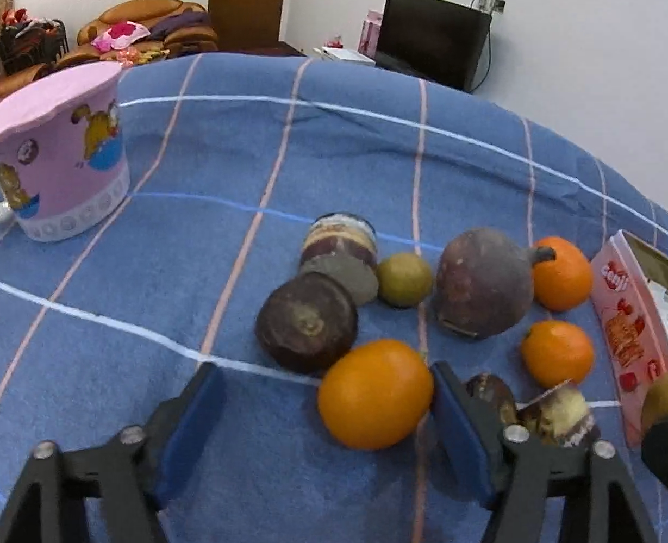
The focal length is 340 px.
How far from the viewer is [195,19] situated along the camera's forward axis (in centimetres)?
227.6

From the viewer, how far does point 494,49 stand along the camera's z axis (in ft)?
3.722

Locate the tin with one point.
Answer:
[626,339]

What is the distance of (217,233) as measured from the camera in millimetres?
165

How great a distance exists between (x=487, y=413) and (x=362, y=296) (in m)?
0.073

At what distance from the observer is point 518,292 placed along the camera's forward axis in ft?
0.413

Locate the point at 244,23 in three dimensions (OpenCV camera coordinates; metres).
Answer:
(-1.026, -2.945, 3.032)

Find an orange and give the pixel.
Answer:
(374, 393)

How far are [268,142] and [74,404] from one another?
7.43 inches

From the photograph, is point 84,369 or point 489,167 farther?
point 489,167

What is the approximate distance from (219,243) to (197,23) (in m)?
3.362

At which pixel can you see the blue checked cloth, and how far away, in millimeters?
(261, 472), 96 millimeters

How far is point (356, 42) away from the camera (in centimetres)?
210.7

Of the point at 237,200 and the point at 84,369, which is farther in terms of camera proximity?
the point at 237,200

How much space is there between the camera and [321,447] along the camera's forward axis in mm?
107

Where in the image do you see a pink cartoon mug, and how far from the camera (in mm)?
(57, 165), 118 mm

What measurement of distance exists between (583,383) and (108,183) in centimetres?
29.5

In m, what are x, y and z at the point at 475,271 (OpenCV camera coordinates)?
(0.058, 0.000, 0.128)

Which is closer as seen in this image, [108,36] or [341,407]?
[341,407]

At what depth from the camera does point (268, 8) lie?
2997mm

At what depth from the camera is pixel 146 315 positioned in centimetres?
12.6
